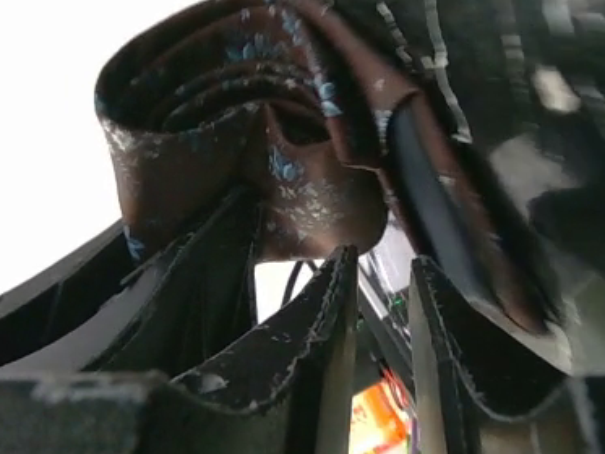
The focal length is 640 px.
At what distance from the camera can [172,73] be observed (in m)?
0.223

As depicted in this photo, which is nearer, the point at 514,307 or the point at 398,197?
the point at 514,307

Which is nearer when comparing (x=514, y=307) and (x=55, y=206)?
(x=514, y=307)

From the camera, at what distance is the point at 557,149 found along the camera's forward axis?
88mm

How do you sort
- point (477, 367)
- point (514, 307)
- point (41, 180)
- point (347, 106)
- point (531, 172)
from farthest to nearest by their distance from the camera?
point (41, 180), point (347, 106), point (514, 307), point (531, 172), point (477, 367)

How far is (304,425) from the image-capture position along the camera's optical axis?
6.0 centimetres

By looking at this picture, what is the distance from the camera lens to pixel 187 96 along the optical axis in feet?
0.712

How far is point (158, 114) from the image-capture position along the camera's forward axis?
0.691ft

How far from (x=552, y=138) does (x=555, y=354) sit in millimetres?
61

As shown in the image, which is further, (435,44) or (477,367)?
(435,44)

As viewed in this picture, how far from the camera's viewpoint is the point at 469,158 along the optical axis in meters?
0.127

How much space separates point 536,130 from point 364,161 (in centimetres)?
7.3

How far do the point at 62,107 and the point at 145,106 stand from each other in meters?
0.546

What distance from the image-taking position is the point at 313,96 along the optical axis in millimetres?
195

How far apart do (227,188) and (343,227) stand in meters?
0.040

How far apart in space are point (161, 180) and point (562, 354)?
0.406ft

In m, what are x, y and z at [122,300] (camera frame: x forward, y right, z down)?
(0.187, -0.050, 0.020)

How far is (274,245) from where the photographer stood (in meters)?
0.237

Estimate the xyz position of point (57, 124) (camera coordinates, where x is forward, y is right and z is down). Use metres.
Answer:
(0.715, -0.262, -0.112)

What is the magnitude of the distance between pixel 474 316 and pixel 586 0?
0.173 ft

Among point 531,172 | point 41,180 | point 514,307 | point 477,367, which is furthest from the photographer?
point 41,180

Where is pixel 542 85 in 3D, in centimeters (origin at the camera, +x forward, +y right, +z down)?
(8.4, 3.3, -2.0)

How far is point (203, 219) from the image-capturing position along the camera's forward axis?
0.214 meters
